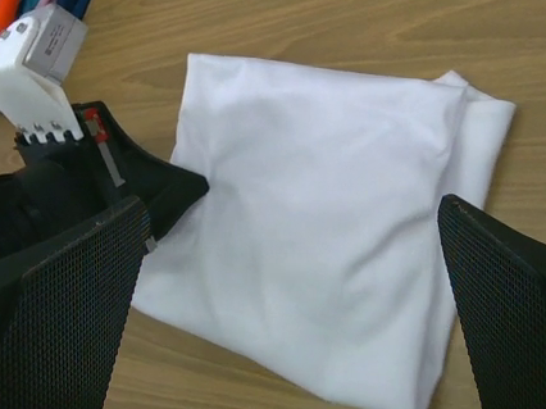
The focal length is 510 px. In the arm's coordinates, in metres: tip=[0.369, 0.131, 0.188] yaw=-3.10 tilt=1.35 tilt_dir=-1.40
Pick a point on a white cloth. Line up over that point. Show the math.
White cloth: pixel (308, 267)
Spot straight below the gripper: (438, 282)
Gap right in the image ≈ -0.070 m
Gap up in the image ≈ 0.013 m
Image right, in the arm's axes = (cos(yaw), sin(yaw)) = (cos(-3.10), sin(-3.10)) = (-0.999, -0.042)
Image up, in the arm's axes = (-sin(yaw), cos(yaw)) = (0.042, -0.999)
Move = gap right · image right + gap up · image up = -0.070 · (-0.999, -0.042) + 0.013 · (0.042, -0.999) = (0.070, -0.010) m
Goal = tip + move = (0.369, 0.131) + (0.070, -0.010) = (0.439, 0.121) m
Distance to move = √(0.070² + (-0.010)²) = 0.071 m
Lined up to begin with (within 0.02 m)? 0.071 ≥ 0.02, so no
